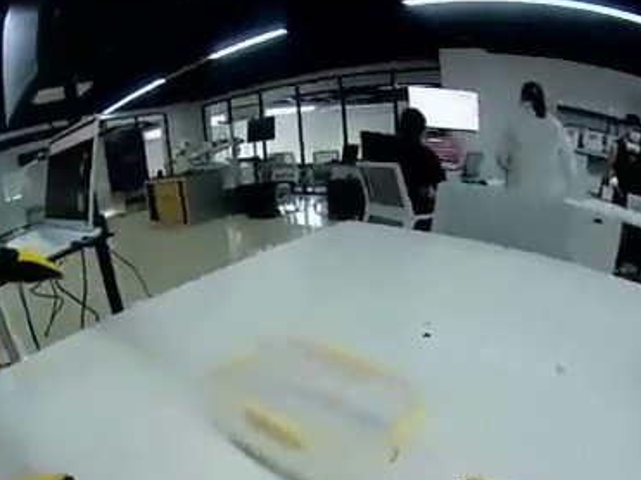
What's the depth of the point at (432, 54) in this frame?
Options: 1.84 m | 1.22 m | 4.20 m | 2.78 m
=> 4.20 m
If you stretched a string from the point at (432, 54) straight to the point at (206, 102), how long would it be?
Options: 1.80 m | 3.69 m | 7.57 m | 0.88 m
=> 3.69 m
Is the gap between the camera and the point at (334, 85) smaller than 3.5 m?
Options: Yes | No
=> No
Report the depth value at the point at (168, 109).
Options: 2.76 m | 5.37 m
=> 5.37 m
